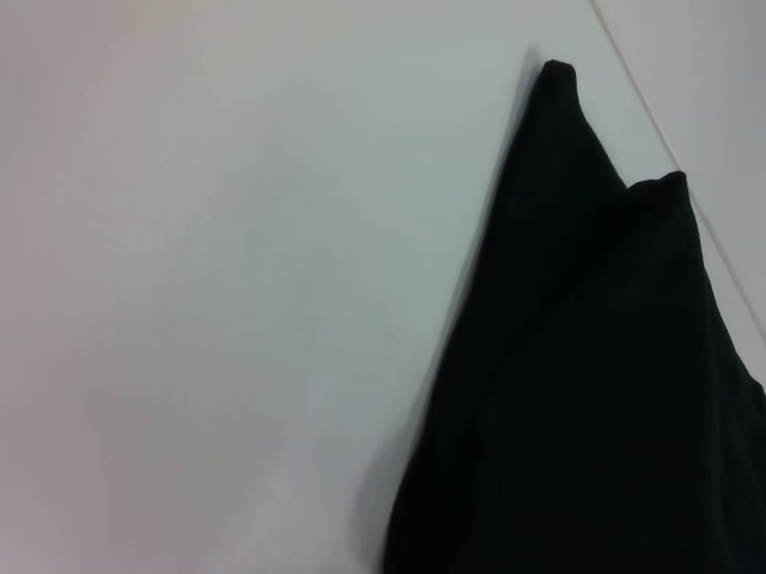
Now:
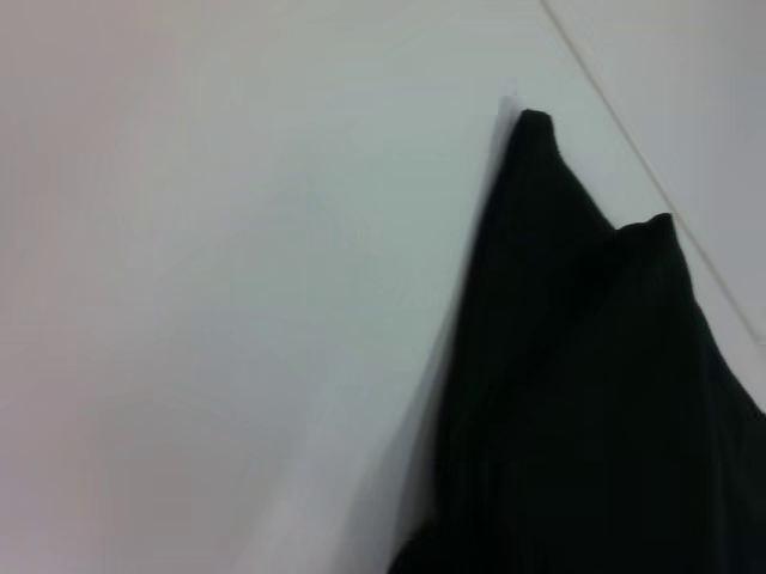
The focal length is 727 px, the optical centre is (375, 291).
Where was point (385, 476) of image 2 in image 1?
[405, 406]
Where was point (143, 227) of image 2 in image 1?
[189, 146]
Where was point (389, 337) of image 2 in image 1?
[413, 275]
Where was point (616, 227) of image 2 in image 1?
[629, 186]
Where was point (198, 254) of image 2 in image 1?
[239, 177]
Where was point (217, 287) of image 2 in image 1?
[256, 211]
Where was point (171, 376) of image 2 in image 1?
[213, 293]
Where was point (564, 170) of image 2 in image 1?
[582, 124]
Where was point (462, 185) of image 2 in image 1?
[486, 132]
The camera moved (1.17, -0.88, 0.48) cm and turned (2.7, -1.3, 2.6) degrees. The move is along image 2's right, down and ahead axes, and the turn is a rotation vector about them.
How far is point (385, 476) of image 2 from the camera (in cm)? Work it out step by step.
Same point in image 1: (405, 406)
Lens distortion: small
Without the rotation = (405, 406) rotated by (-2.7, 1.3, -2.6) degrees = (428, 440)
Shift in x = 428 - 385 = 43 px
Pixels from centre = 428 - 375 = 53 px
Depth = (focal length * move right - pixels from centre * move ahead) / shift = (727 * 1.17 - 53 * 0.48) / 43 = (850.59 - 25.44) / 43 = 825.15 / 43 = 19.2 cm
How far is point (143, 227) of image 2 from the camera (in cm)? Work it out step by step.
Same point in image 1: (189, 146)
Lens distortion: small
Without the rotation = (189, 146) rotated by (-2.7, 1.3, -2.6) degrees = (202, 190)
Shift in x = 202 - 143 = 59 px
Pixels from centre = 202 - 375 = -173 px
Depth = (focal length * move right - pixels from centre * move ahead) / shift = (727 * 1.17 - (-173) * 0.48) / 59 = (850.59 - (-83.04)) / 59 = 933.63 / 59 = 15.8 cm
